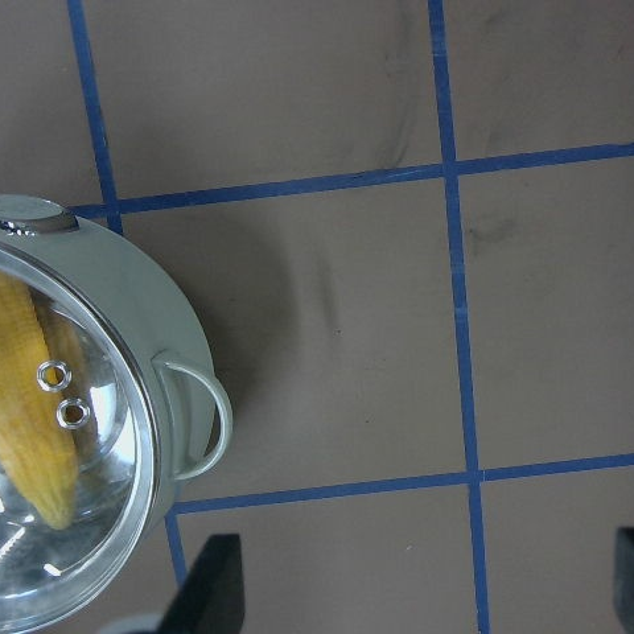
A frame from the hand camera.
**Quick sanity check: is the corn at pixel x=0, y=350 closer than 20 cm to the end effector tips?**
No.

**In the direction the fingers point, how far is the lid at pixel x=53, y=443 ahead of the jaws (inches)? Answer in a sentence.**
To be level with the lid at pixel x=53, y=443, the gripper must still advance 9.0 in.

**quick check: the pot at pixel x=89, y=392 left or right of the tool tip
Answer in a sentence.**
Horizontally, the pot at pixel x=89, y=392 is offset from the gripper to the left.

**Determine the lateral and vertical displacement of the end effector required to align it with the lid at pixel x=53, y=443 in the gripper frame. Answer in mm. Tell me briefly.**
Shift 220 mm left and 43 mm down.

